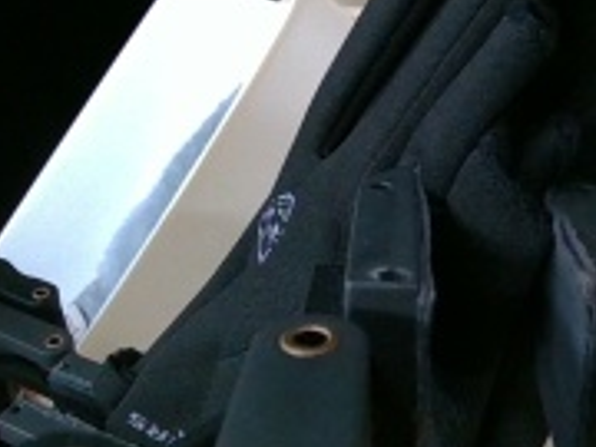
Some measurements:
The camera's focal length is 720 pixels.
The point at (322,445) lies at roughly 6 centimetres from the camera.
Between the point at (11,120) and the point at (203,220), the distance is 84 centimetres.
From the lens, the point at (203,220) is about 34 centimetres away.
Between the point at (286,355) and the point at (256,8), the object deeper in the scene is the point at (256,8).
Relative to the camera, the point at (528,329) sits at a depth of 9 centimetres.
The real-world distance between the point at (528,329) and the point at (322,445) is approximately 5 centimetres.
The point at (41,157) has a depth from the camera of 111 centimetres.
